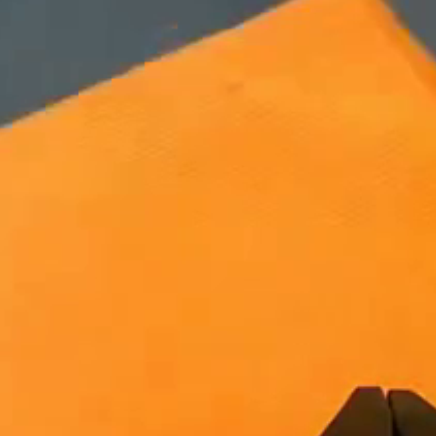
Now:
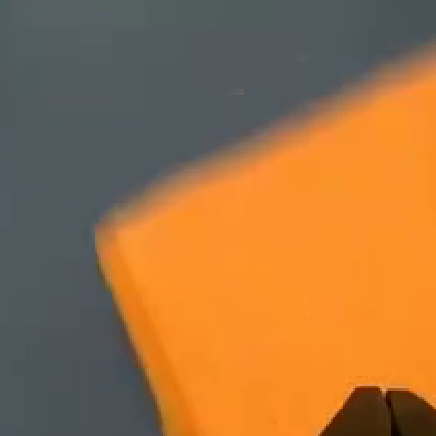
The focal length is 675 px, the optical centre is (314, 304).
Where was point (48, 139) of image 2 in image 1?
out of view
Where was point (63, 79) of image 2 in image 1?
out of view
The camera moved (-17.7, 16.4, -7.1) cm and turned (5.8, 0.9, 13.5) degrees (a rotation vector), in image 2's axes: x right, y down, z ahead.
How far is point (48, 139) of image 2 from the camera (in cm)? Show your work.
In image 1: out of view, so can't triangulate
Depth ≈ 26.4 cm
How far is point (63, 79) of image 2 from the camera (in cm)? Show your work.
In image 1: out of view, so can't triangulate
Depth ≈ 28.3 cm
